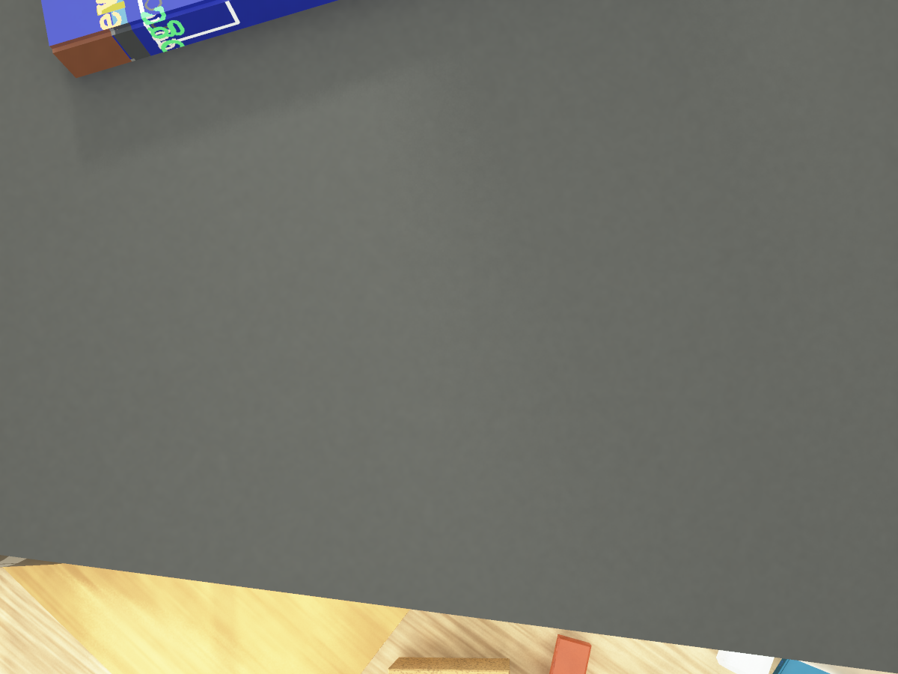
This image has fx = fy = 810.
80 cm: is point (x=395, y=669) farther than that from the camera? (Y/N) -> N
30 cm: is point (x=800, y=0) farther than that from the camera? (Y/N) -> N
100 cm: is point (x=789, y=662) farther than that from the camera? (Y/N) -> N
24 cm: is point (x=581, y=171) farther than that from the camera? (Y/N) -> N
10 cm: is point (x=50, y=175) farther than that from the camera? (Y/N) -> Y
